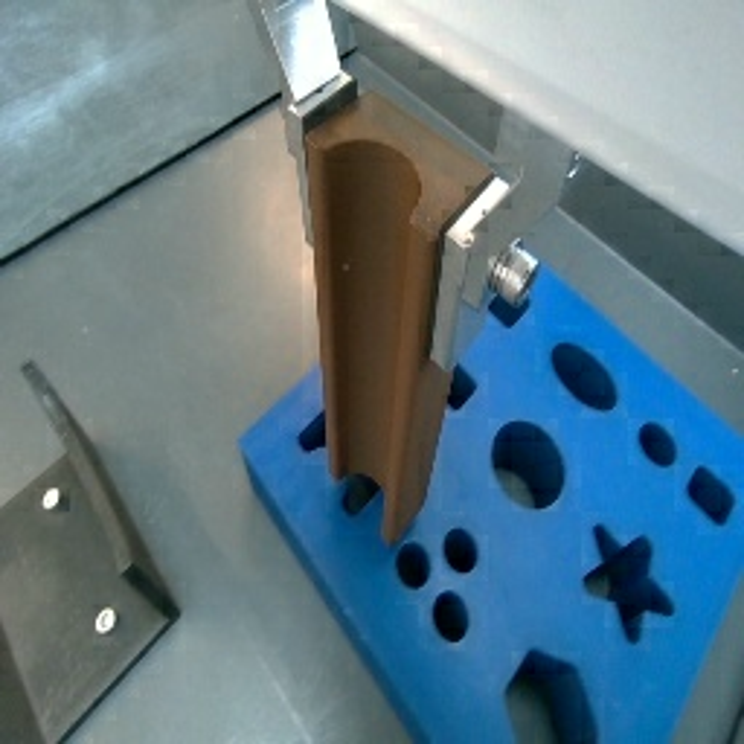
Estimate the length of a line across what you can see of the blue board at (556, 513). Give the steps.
Actual span ~ 23.6 cm
Endpoints: (356, 641), (711, 415)
Span in pixels = sqrt((711 - 356)**2 + (641 - 415)**2) = 421 px
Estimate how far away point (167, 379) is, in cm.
33.2
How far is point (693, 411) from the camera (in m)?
0.28
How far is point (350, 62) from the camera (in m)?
0.52
